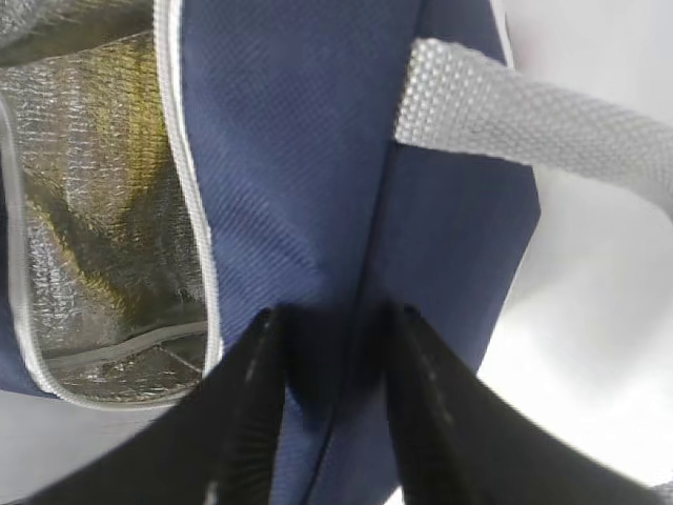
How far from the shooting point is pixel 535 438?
70 mm

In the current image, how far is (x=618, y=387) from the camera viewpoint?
217 mm

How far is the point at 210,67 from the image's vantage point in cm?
10.7

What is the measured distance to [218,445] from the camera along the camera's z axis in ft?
0.223

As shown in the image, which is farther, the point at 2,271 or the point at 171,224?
the point at 171,224

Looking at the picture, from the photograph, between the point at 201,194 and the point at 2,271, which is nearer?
the point at 201,194

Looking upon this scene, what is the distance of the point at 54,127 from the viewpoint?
249mm

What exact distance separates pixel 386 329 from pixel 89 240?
20.2 cm

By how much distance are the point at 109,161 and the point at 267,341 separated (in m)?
0.206

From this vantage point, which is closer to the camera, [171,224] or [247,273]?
[247,273]

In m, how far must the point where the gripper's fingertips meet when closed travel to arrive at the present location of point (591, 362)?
0.156

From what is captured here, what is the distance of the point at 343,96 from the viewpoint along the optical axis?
0.327 feet

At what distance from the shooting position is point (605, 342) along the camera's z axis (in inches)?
8.75

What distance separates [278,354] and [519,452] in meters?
0.052

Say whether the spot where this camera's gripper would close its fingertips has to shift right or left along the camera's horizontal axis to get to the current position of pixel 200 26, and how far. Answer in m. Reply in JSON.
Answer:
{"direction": "left", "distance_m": 0.027}

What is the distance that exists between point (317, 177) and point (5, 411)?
1.047 feet

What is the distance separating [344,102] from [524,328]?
0.191m

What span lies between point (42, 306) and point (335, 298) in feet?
0.617

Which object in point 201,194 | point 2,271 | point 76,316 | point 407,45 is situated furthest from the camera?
point 76,316

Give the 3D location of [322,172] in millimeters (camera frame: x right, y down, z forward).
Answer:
(-3, -12, 104)

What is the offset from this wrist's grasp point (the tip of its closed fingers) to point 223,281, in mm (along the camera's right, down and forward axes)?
(-27, -14, 3)

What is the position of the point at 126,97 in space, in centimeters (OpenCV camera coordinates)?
(-10.9, -7.0, 26.6)

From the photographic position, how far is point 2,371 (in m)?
0.200

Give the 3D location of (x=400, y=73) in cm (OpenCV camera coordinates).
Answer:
(1.1, -3.0, 9.7)

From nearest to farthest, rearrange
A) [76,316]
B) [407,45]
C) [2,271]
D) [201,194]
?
[407,45]
[201,194]
[2,271]
[76,316]

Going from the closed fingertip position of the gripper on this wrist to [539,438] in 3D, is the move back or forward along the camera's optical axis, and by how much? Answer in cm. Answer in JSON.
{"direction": "back", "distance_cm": 5.1}

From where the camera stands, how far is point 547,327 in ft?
0.800
